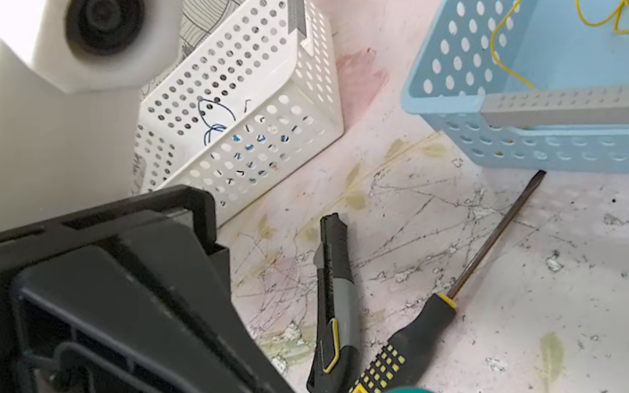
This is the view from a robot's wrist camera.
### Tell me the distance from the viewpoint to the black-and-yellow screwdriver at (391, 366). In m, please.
0.303

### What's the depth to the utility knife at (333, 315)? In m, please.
0.368

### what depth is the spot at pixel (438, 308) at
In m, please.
0.311

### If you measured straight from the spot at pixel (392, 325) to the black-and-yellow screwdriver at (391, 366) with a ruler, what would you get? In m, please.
0.049

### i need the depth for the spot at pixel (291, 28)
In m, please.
0.488

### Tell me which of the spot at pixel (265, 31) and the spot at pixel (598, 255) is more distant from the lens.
spot at pixel (265, 31)

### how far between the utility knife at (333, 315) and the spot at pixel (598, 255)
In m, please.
0.176

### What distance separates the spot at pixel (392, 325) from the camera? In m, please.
0.350

